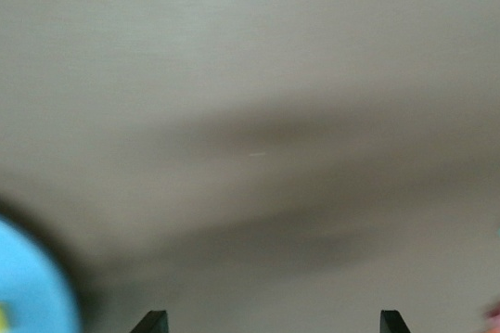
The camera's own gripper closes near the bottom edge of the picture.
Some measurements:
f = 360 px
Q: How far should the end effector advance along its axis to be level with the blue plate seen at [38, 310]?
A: ~8.6 cm
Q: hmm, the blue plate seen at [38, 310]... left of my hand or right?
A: left
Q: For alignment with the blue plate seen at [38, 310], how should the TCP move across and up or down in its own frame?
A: 17.4 cm left / 3.7 cm down
